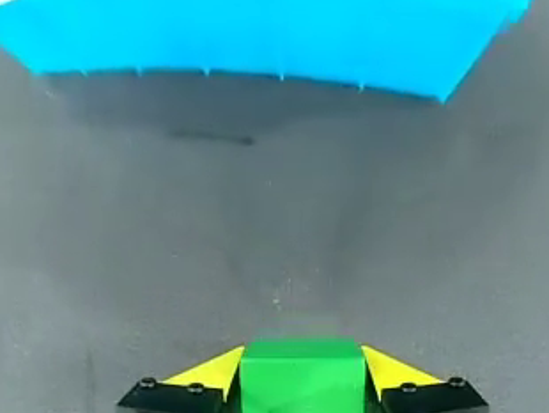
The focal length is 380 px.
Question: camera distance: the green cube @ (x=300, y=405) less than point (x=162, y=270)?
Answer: yep

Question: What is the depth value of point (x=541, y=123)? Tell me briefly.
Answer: Point (x=541, y=123) appears at a camera distance of 13.9 centimeters.

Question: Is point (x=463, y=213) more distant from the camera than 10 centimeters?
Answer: yep

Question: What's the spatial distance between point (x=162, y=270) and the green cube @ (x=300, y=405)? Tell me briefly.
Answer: Point (x=162, y=270) and the green cube @ (x=300, y=405) are 7.7 centimeters apart.

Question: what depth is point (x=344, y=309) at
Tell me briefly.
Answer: Relative to the camera, point (x=344, y=309) sits at a depth of 13.2 centimeters.

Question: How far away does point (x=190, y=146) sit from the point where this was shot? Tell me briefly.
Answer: Point (x=190, y=146) lies at roughly 15.1 centimeters from the camera.

